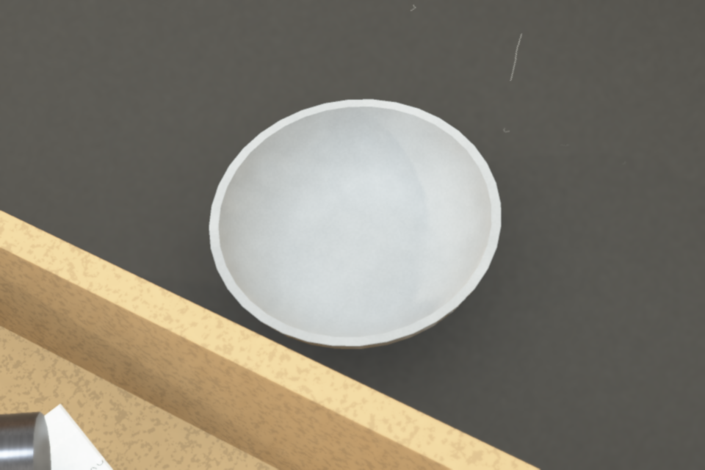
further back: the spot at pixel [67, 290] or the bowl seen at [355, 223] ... the bowl seen at [355, 223]
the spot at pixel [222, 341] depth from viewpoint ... 14 inches
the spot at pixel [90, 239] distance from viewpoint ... 18 inches
